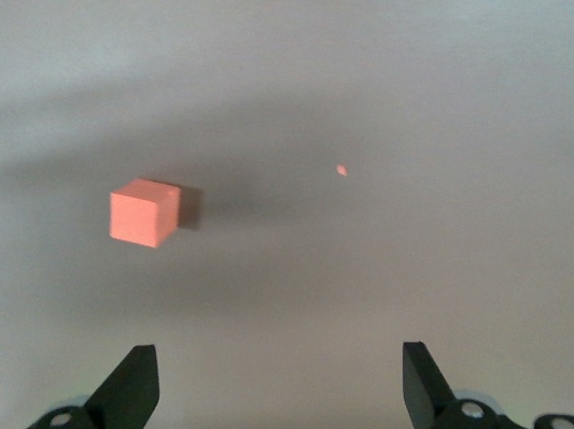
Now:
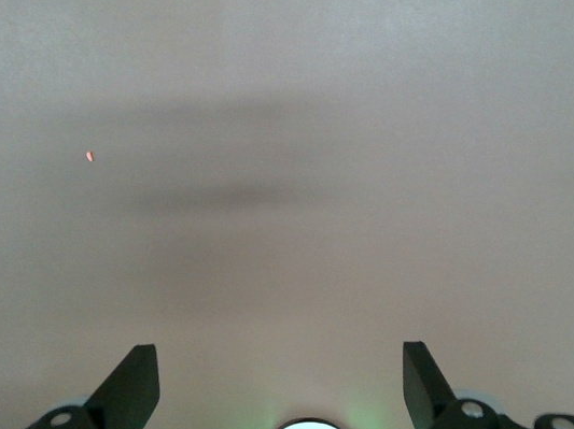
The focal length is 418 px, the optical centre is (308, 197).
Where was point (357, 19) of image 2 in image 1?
out of view
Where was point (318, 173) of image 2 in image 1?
out of view
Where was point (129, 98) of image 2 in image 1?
[391, 102]
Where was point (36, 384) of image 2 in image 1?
[271, 418]
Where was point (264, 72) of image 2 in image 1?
[563, 48]
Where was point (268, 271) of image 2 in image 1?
[550, 286]
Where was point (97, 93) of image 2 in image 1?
[353, 100]
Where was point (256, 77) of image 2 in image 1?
[552, 56]
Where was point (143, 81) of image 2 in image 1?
[409, 79]
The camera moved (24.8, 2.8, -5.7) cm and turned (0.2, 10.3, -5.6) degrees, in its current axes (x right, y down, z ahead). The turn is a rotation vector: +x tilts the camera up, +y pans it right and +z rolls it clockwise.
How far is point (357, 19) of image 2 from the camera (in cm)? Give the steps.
In image 1: out of view, so can't triangulate
Estimated depth ≈ 49.4 cm
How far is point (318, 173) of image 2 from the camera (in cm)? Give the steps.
In image 1: out of view, so can't triangulate
Estimated depth ≈ 55.9 cm
